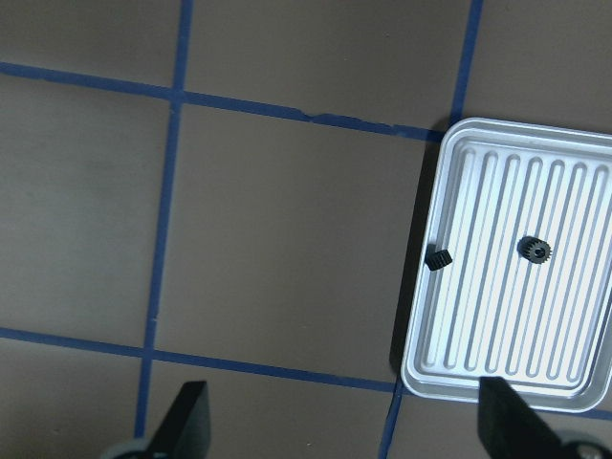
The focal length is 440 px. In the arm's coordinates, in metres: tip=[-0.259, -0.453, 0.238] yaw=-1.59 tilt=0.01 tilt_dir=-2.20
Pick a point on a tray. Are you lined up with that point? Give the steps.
Tray: pixel (497, 316)
Where the gripper would land: (319, 260)
Offset right in the picture ≈ 0.167 m
Offset up in the picture ≈ -0.058 m
Picture right, in the arm's axes = (cos(yaw), sin(yaw)) = (cos(-1.59), sin(-1.59)) = (-0.019, -1.000)
Picture up, in the arm's axes = (-sin(yaw), cos(yaw)) = (1.000, -0.019)
Move = offset right × picture right + offset up × picture up = 0.167 × (-0.019, -1.000) + (-0.058) × (1.000, -0.019) = (-0.061, -0.166) m
New position = tip + move = (-0.259, -0.453) + (-0.061, -0.166) = (-0.320, -0.619) m
Length of the move = √((-0.061)² + (-0.166)²) = 0.177 m
Lined up (within 0.02 m)? 0.177 ≥ 0.02, so no
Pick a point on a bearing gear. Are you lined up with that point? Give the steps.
Bearing gear: pixel (536, 250)
Where the gripper would land: (319, 260)
Offset right in the picture ≈ 0.197 m
Offset up in the picture ≈ 0.007 m
Picture right, in the arm's axes = (cos(yaw), sin(yaw)) = (cos(-1.59), sin(-1.59)) = (-0.019, -1.000)
Picture up, in the arm's axes = (-sin(yaw), cos(yaw)) = (1.000, -0.019)
Move = offset right × picture right + offset up × picture up = 0.197 × (-0.019, -1.000) + 0.007 × (1.000, -0.019) = (0.003, -0.197) m
New position = tip + move = (-0.259, -0.453) + (0.003, -0.197) = (-0.256, -0.650) m
Length of the move = √(0.003² + (-0.197)²) = 0.197 m
Lined up (within 0.02 m)? 0.197 ≥ 0.02, so no
